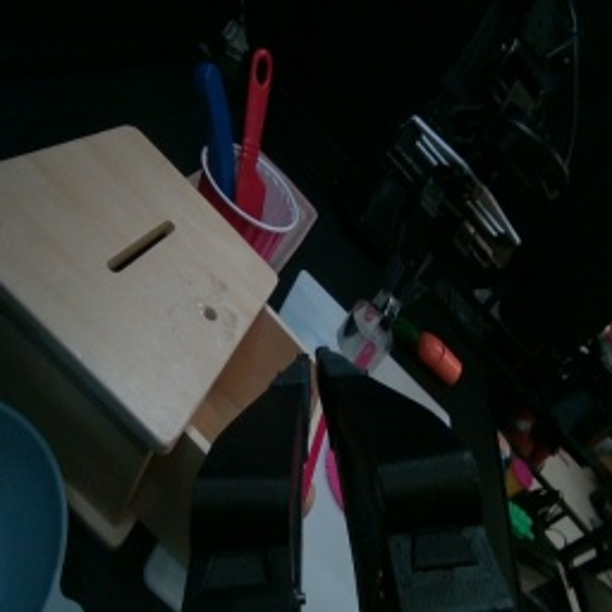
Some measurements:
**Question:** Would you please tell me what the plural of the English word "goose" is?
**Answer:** The plural of "goose" is "geese".

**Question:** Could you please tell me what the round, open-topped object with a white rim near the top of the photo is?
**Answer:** A plastic cup

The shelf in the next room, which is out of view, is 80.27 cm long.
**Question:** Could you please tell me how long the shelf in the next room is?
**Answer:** The shelf in the next room is 80.27 cm long.

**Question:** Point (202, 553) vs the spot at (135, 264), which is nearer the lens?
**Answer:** Point (202, 553)

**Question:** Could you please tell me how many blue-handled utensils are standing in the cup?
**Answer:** There is one blue-handled utensil in the cup.

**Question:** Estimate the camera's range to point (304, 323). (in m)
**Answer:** 0.446 m

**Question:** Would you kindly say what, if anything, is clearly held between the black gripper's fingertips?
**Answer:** Nothing clearly visible

